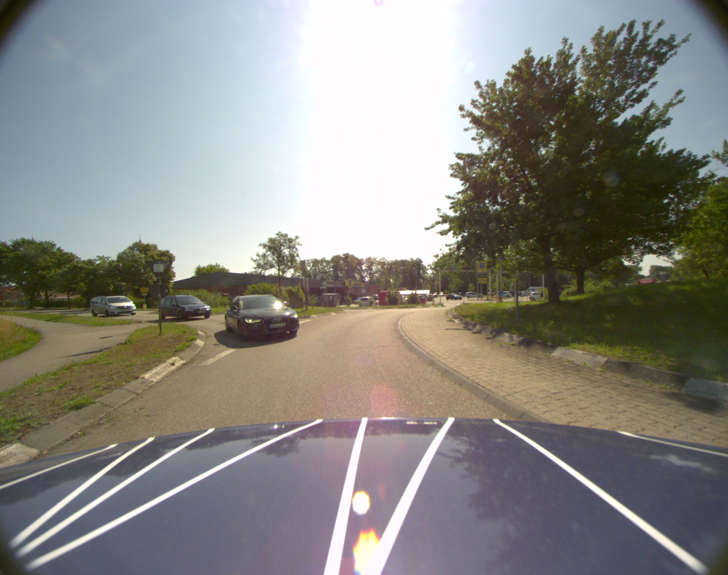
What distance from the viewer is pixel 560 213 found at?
8004 millimetres

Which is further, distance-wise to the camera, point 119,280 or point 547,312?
point 119,280

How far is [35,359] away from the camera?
24.6 feet

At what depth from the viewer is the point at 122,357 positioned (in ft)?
23.2

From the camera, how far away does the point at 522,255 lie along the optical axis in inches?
667

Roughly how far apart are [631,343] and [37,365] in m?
14.3

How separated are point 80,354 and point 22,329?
7.35 meters

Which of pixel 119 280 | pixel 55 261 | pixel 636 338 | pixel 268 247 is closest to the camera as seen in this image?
pixel 636 338

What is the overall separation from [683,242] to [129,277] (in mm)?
56530

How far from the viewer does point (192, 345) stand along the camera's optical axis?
26.5 feet

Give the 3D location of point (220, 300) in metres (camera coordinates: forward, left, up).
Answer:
(39.74, 22.51, -1.56)

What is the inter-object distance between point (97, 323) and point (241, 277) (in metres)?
35.6

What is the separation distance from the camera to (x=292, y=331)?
827cm

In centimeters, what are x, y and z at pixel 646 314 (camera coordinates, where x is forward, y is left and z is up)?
(687, -756, -64)

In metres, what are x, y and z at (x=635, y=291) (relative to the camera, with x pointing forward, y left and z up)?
(10.51, -11.10, -0.04)

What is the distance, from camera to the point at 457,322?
9.06 meters

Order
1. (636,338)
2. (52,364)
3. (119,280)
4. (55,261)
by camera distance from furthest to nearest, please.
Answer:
(55,261) → (119,280) → (52,364) → (636,338)

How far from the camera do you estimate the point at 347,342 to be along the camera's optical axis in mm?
7615

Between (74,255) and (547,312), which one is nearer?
(547,312)

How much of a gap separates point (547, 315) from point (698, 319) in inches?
143

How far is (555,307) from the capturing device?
1006 cm

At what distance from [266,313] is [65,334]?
1293cm

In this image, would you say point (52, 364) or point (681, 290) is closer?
point (52, 364)
